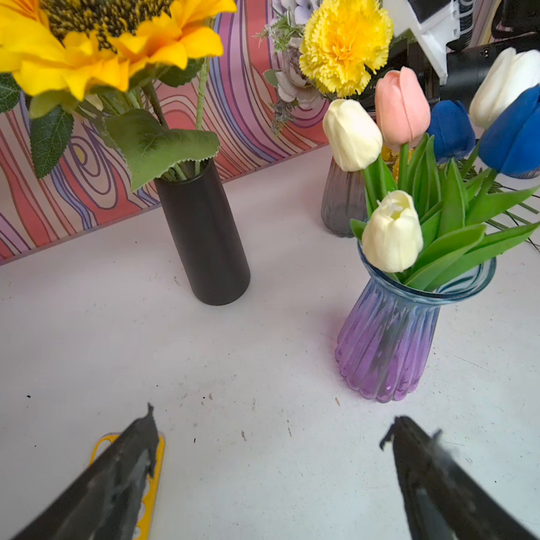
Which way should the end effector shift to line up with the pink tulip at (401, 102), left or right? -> Right!
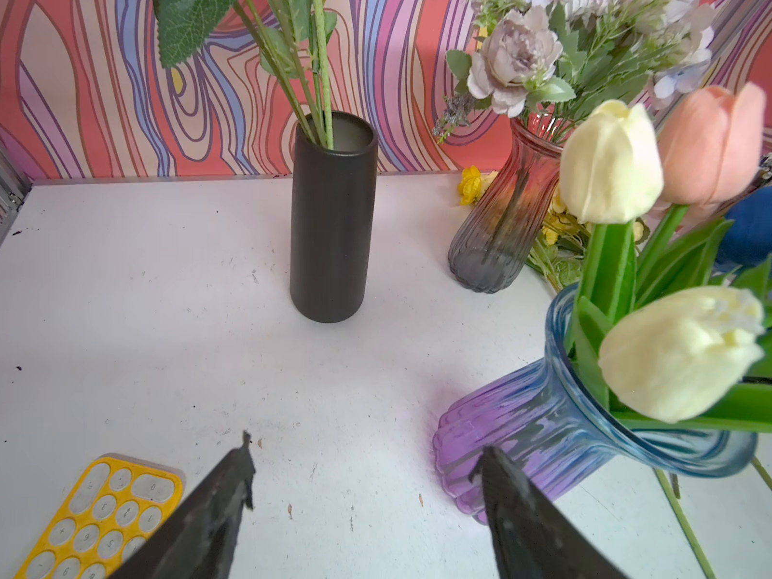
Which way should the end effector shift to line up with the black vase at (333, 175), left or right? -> Left!
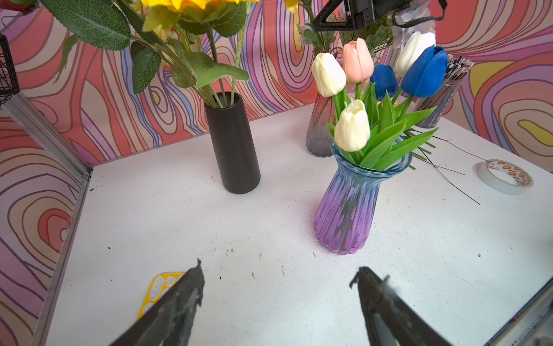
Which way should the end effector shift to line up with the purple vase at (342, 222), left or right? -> Right!
